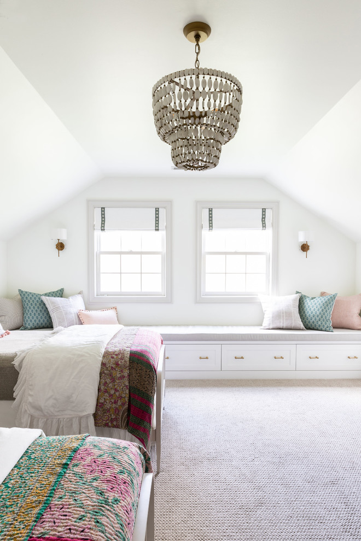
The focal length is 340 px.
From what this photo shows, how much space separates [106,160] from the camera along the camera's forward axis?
3920 millimetres

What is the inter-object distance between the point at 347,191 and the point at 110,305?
10.5 feet

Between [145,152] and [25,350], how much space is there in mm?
2294

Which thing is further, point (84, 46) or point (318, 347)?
point (318, 347)

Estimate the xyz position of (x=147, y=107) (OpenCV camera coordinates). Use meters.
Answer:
(-0.25, -1.27, 2.62)

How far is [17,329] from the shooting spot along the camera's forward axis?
4.14 metres

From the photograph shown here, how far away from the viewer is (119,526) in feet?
3.22

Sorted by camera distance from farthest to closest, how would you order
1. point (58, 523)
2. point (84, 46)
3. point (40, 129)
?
1. point (40, 129)
2. point (84, 46)
3. point (58, 523)

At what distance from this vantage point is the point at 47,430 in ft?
7.45

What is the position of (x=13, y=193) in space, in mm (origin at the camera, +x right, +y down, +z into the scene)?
(-1662, -770, 3361)

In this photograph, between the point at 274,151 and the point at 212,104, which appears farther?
the point at 274,151

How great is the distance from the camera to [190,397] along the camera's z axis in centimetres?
357

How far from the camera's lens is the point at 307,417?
3125 mm

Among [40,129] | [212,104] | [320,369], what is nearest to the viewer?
[212,104]

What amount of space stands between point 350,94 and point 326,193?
5.40 ft

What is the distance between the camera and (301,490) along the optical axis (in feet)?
6.87

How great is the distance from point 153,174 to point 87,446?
375 centimetres

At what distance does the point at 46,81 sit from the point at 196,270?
2948 millimetres

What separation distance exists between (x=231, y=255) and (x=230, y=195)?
32.9 inches

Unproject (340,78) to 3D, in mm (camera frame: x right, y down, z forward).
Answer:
(1017, -1222, 2148)

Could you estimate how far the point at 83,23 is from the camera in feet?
5.57

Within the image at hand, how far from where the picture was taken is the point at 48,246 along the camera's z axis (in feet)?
15.1

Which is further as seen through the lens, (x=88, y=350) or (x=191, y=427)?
(x=191, y=427)
